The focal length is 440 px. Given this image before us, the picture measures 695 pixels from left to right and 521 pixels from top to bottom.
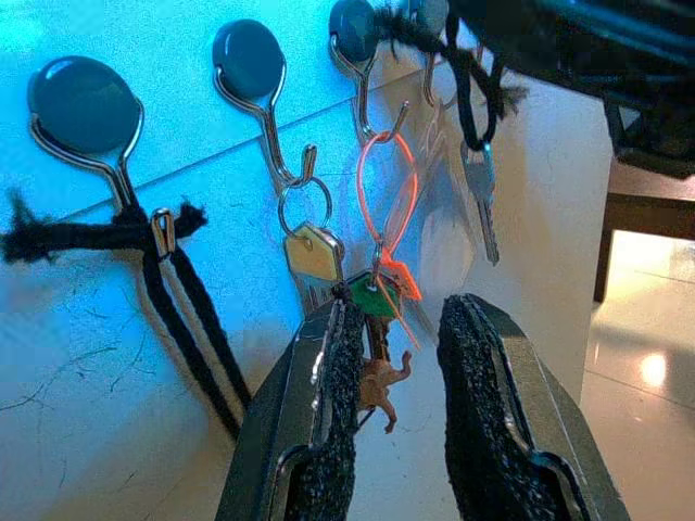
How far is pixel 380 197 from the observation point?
0.160 meters

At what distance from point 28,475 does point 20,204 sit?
56 millimetres

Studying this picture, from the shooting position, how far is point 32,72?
8.1 cm

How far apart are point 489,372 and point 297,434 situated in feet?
0.115

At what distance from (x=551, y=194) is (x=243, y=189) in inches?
8.59

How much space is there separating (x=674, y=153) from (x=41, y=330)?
16.1 centimetres

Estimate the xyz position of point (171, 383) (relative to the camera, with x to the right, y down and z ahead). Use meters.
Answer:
(-0.045, 0.031, 0.111)

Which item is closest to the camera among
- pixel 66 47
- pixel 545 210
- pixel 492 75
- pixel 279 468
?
pixel 279 468

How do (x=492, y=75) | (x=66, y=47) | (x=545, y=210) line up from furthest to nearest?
(x=545, y=210), (x=492, y=75), (x=66, y=47)

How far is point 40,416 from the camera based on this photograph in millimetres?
92

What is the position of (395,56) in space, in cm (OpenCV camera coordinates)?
(1.5, -6.9, 15.1)

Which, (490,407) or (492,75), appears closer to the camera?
(490,407)

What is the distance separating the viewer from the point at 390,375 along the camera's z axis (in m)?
0.129

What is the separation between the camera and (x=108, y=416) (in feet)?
0.333

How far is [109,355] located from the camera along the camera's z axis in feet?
0.326

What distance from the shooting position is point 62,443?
9.5cm

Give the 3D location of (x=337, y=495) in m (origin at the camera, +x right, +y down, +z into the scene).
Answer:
(-0.002, 0.036, 0.068)

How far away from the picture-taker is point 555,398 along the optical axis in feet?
0.240

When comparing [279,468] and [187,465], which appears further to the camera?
[187,465]

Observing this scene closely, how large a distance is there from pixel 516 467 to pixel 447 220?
139mm

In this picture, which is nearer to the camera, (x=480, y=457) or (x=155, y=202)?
(x=480, y=457)

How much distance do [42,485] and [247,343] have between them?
0.177 feet

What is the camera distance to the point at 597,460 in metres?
0.065
